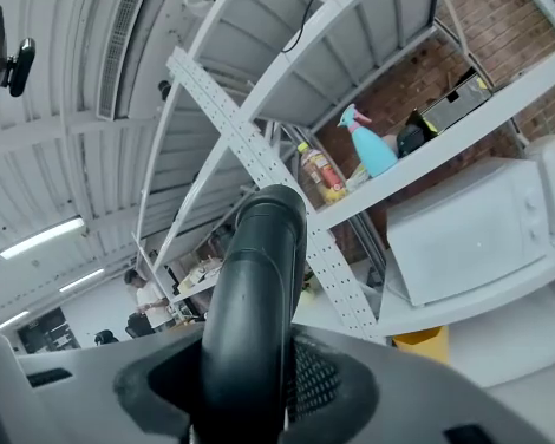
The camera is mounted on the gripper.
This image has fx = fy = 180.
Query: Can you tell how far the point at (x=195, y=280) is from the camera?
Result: 139.6 cm
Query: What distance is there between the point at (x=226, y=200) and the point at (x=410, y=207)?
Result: 110.1 cm
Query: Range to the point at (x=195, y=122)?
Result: 91.7 cm
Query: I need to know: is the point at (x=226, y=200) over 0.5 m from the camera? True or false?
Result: true
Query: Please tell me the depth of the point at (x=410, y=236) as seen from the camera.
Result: 41.9 cm
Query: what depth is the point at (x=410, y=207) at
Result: 53.6 cm
